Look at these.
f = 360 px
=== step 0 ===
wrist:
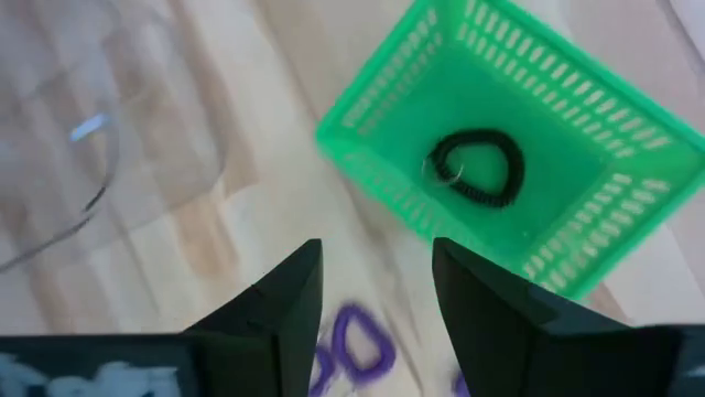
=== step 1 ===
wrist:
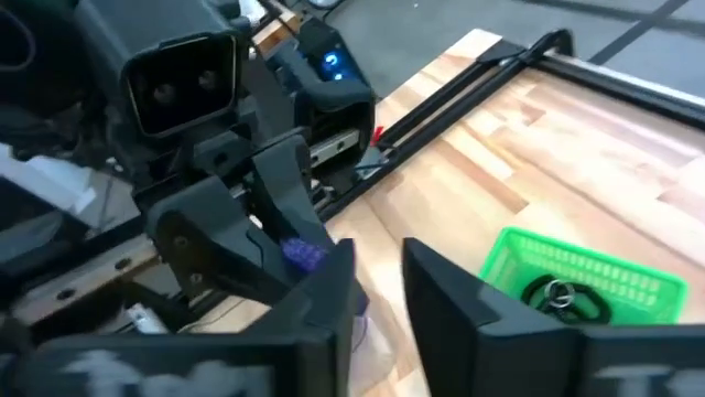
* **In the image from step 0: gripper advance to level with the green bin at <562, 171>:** 0.109 metres
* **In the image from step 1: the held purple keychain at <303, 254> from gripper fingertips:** 0.039 metres
